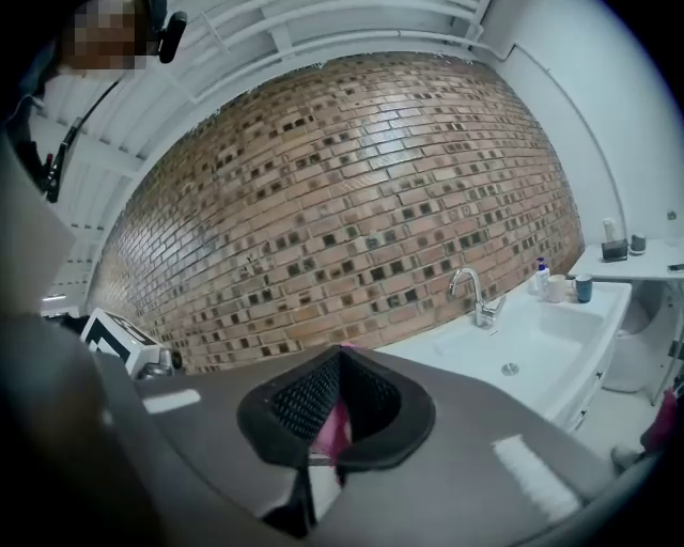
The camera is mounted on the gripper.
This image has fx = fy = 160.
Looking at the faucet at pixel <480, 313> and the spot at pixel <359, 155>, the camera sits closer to the faucet at pixel <480, 313>.
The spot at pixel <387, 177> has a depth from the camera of 574mm.
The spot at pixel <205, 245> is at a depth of 642mm.
